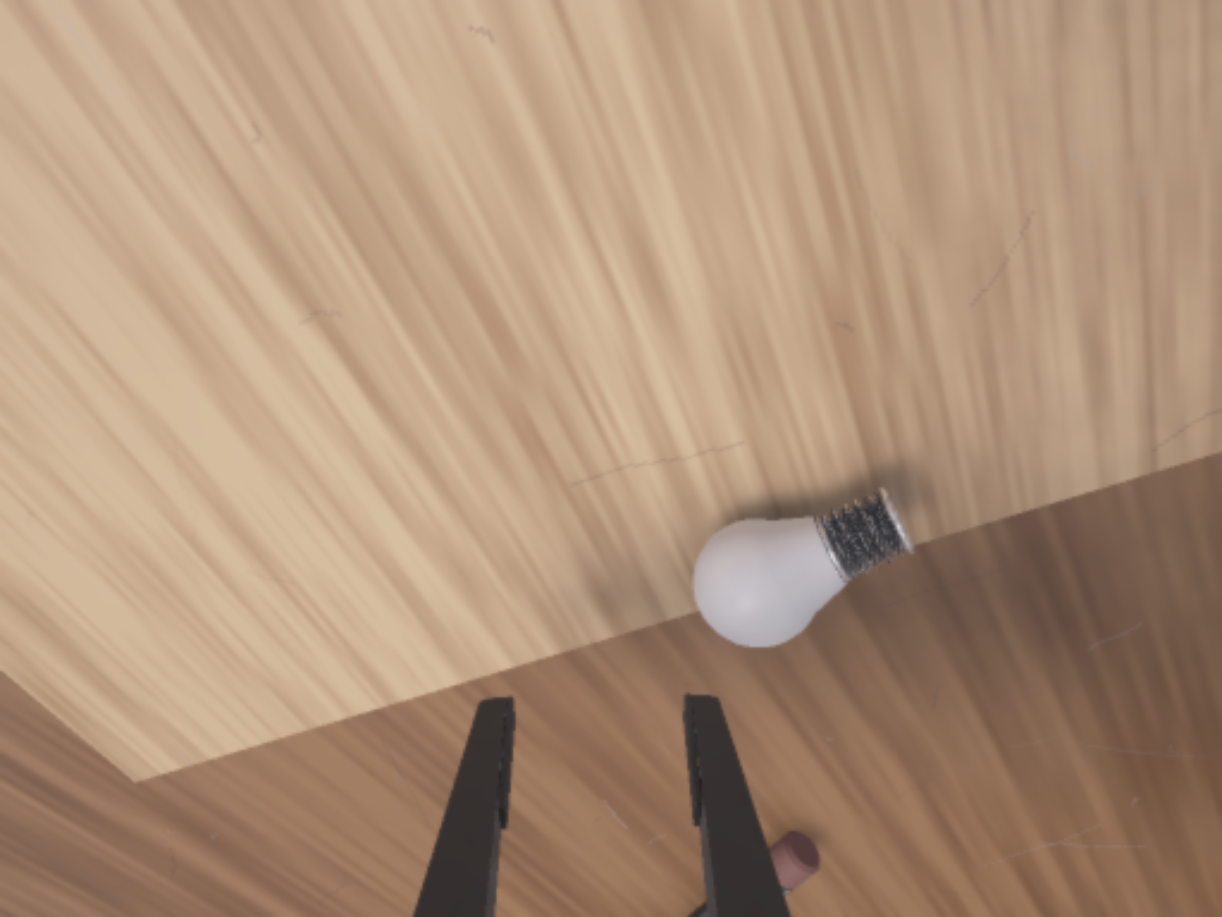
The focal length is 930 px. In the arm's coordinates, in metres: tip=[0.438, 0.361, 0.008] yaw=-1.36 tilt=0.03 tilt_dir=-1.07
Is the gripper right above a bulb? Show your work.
Bulb: at (791, 569)
Going straight down, the gripper lands at: (593, 573)
Error right in the picture: about 0.030 m
Error up in the picture: about 0.015 m
Picture right, in the arm's axes = (cos(yaw), sin(yaw)) = (cos(-1.36), sin(-1.36)) = (0.209, -0.978)
Picture up, in the arm's axes = (-sin(yaw), cos(yaw)) = (0.978, 0.209)
Move = error right * picture right + error up * picture up = 0.030 * (0.209, -0.978) + 0.015 * (0.978, 0.209) = (0.021, -0.026) m
Target = tip + move = (0.438, 0.361) + (0.021, -0.026) = (0.459, 0.335) m
Distance to move = sqrt(0.021^2 + (-0.026)^2) = 0.033 m
Lined up (within 0.02 m)? 0.033 >= 0.02, so no
